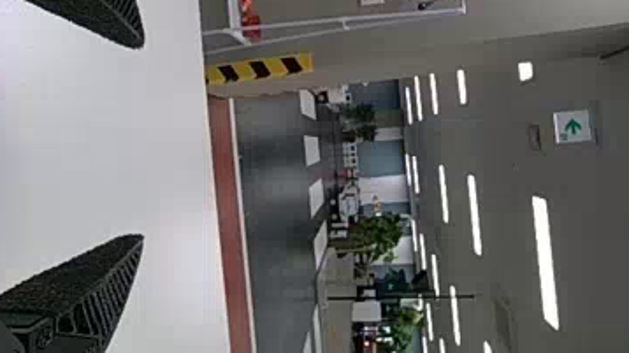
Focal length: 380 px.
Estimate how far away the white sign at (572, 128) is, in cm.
283.0
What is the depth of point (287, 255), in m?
4.613
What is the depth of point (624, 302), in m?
2.627
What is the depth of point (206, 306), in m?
0.547
